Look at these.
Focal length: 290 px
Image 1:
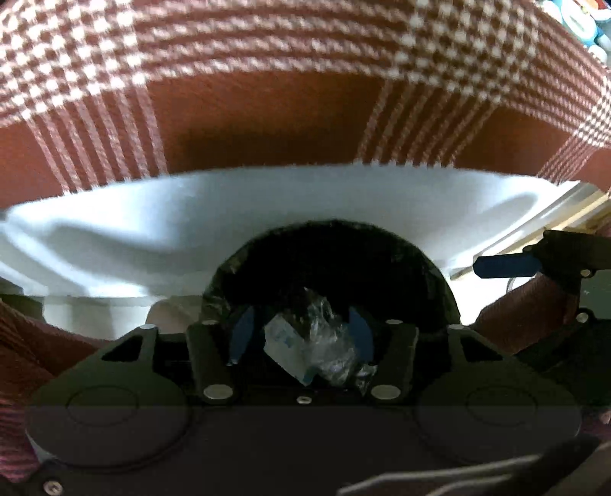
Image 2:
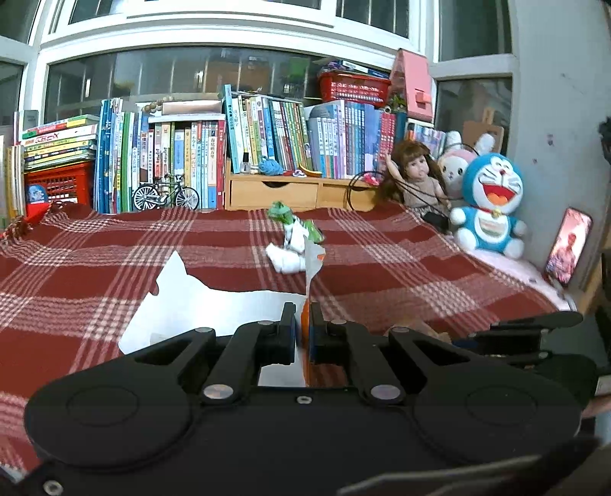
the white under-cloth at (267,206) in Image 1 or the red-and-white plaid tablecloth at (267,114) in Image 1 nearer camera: The red-and-white plaid tablecloth
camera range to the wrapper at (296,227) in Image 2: 45 centimetres
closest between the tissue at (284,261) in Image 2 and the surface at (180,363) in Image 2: The surface at (180,363) in Image 2
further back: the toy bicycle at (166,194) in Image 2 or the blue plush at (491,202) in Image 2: The toy bicycle
